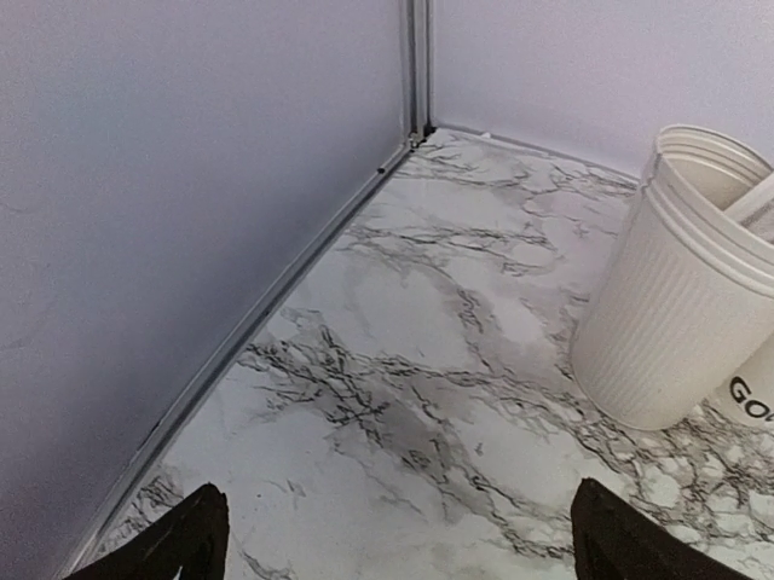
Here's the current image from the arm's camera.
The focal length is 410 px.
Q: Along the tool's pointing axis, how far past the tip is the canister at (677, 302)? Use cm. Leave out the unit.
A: 7.7
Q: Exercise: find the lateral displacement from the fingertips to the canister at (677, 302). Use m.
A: 0.126 to the right
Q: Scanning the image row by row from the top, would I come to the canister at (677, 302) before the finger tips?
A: yes
